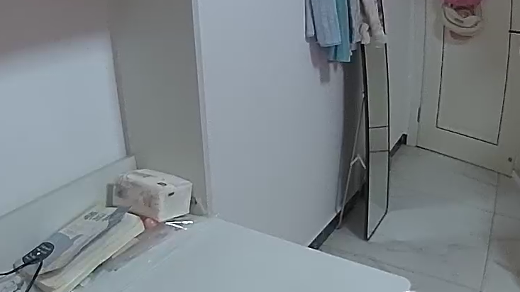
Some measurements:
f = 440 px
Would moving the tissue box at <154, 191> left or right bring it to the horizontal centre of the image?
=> right
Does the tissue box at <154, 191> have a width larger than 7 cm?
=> yep
